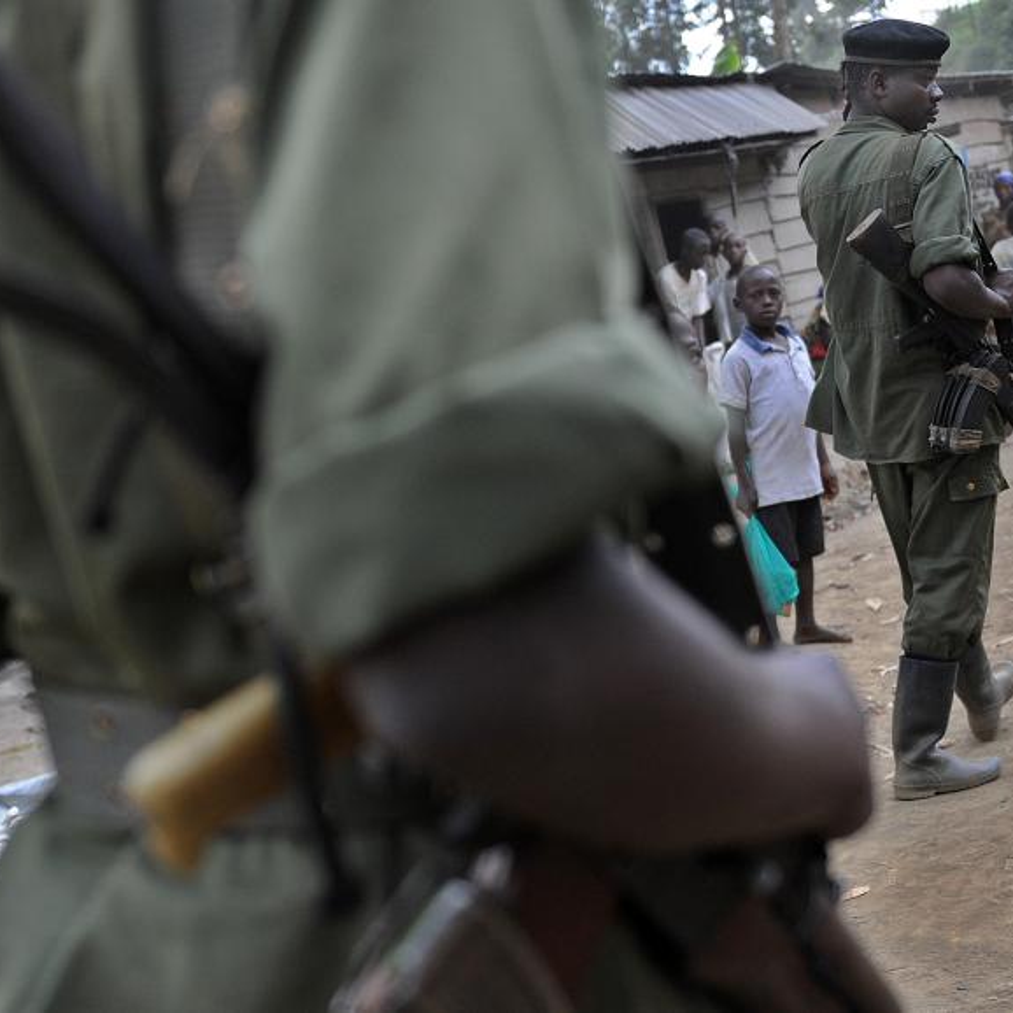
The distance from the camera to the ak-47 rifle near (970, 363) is 4.92 meters.
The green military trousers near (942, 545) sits 4.99 meters from the camera.
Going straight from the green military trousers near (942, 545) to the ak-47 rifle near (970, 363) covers 0.42 meters.
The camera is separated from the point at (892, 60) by 5.08 meters.
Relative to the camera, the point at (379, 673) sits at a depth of 2.18 meters.
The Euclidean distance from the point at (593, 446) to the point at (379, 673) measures 0.31 meters.
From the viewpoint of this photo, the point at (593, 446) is 2.15 meters away.
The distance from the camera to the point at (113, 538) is 2.27 meters.
